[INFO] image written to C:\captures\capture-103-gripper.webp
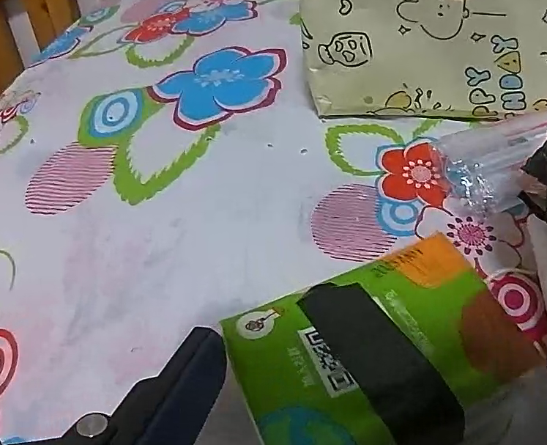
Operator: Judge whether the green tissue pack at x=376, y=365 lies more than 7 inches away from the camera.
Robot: No
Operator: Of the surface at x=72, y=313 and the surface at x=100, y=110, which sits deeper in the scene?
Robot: The surface at x=100, y=110 is further.
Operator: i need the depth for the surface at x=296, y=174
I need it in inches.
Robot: Depth: 7.6 inches.
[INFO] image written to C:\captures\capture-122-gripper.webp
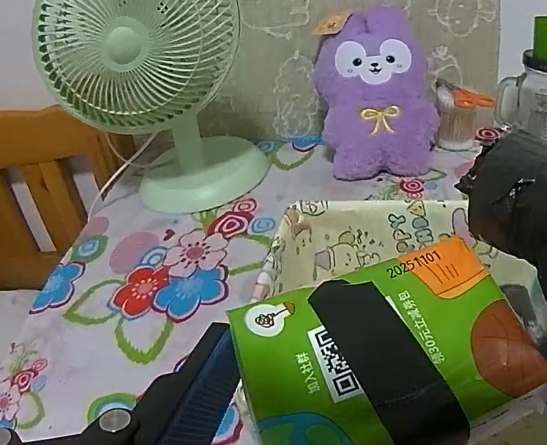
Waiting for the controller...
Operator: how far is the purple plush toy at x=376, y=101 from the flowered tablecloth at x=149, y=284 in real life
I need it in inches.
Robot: Around 12.2 inches, point to point.
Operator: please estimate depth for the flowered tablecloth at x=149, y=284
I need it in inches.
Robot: The flowered tablecloth at x=149, y=284 sits about 16.8 inches away.
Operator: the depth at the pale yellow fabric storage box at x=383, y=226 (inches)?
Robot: Its depth is about 11.9 inches.
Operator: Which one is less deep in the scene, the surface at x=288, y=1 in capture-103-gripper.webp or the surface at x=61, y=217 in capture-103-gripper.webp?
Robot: The surface at x=61, y=217 in capture-103-gripper.webp is the nearer one.
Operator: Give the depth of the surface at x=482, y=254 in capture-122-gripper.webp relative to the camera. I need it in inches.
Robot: It's roughly 11.5 inches from the lens.
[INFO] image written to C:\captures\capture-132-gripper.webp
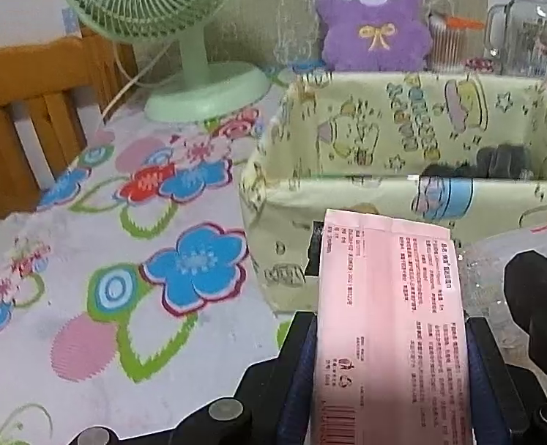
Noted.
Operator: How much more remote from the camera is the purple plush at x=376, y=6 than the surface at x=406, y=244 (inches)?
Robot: by 14.6 inches
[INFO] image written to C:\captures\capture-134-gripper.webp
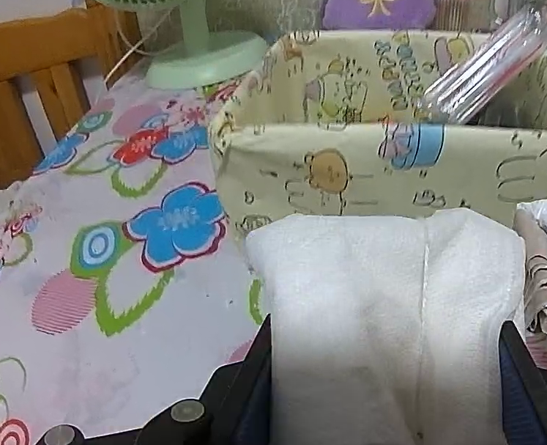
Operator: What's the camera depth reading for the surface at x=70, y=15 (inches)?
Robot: Estimated at 24.8 inches.
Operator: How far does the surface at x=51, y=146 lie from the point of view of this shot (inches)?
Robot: Somewhere near 33.1 inches.
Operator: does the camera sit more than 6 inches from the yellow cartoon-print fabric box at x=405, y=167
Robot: Yes
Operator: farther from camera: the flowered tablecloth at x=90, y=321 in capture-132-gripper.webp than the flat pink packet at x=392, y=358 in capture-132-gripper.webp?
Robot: Yes
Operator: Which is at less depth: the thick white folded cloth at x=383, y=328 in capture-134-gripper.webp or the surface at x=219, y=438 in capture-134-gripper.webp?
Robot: The closer one is the surface at x=219, y=438 in capture-134-gripper.webp.
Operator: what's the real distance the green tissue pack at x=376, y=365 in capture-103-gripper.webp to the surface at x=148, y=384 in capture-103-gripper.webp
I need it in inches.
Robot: About 2.1 inches apart.
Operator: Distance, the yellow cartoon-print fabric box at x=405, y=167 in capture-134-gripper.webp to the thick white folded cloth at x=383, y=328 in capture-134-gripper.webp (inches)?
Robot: Roughly 4.4 inches.
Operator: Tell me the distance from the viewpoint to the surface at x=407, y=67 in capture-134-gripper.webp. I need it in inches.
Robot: Approximately 12.0 inches.
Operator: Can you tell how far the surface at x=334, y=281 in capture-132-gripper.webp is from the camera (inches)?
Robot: 4.6 inches or so.
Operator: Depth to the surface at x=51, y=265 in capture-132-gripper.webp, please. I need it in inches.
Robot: Roughly 13.8 inches from the viewpoint.
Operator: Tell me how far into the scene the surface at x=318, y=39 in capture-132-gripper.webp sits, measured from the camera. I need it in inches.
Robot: 25.1 inches.
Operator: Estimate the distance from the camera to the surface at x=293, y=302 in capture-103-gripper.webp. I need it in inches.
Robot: It's 4.7 inches away.
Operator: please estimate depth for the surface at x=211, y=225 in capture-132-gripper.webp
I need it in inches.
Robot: Roughly 14.4 inches from the viewpoint.
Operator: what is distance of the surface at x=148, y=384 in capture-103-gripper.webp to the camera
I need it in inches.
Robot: I'd say 3.7 inches.
